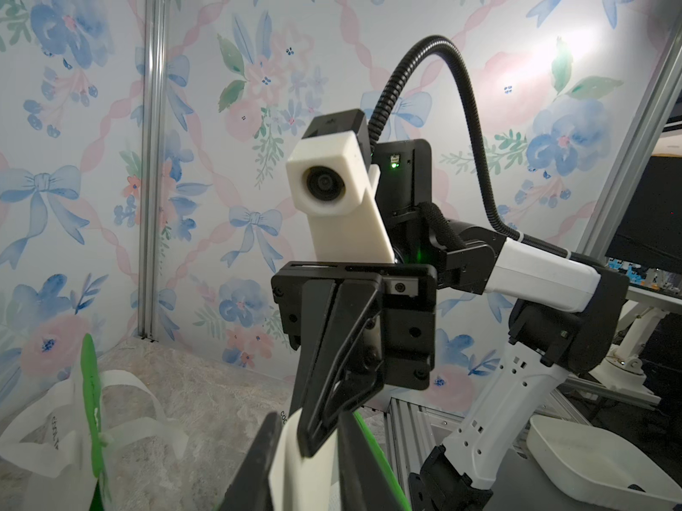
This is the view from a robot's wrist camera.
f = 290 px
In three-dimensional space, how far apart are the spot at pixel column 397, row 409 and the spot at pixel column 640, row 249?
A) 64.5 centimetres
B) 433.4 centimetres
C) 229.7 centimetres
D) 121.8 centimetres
A)
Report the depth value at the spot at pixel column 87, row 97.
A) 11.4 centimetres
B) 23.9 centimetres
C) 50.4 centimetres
C)
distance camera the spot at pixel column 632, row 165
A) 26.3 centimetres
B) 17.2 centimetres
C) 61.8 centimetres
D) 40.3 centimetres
C)
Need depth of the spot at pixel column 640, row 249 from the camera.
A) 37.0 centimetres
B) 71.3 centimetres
B)
